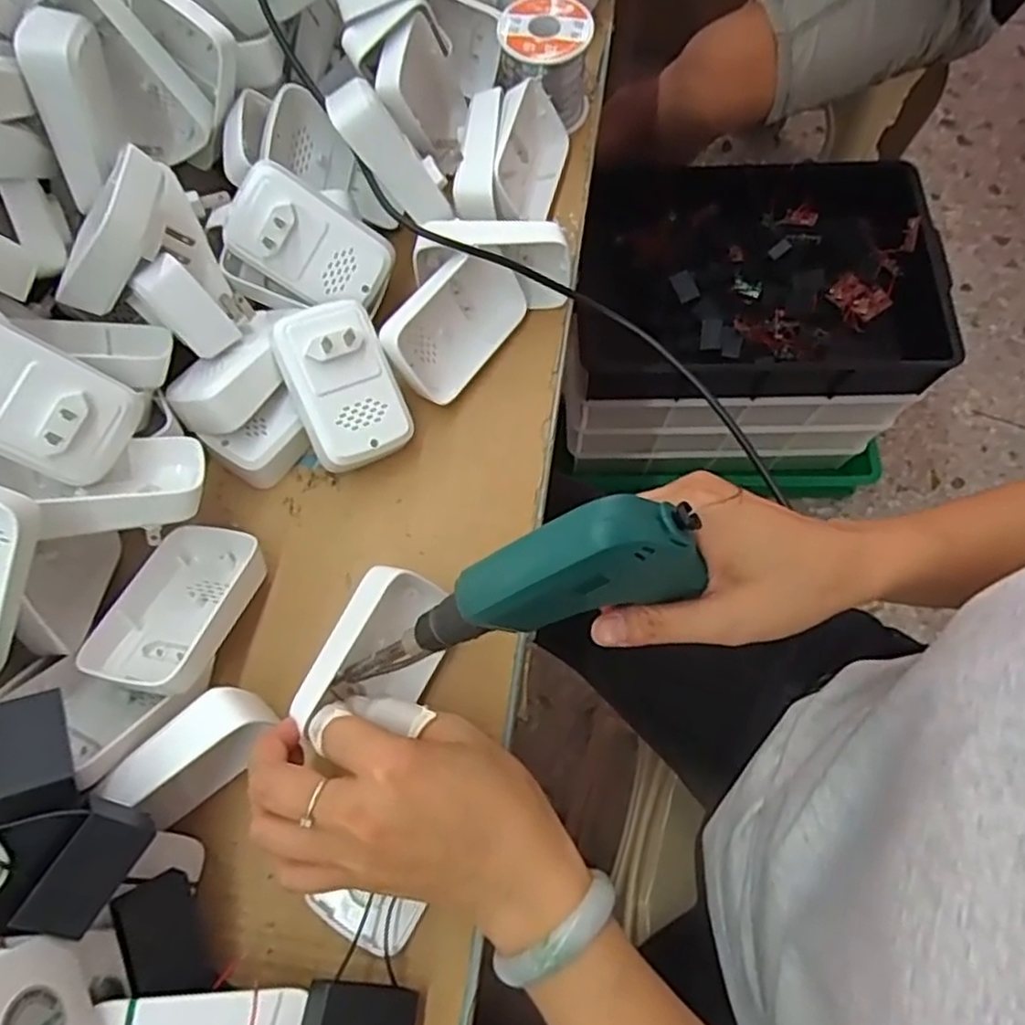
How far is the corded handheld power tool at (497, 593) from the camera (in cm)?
30.2
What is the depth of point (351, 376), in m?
0.385
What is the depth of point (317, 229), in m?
0.399
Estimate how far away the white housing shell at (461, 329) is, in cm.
42.9
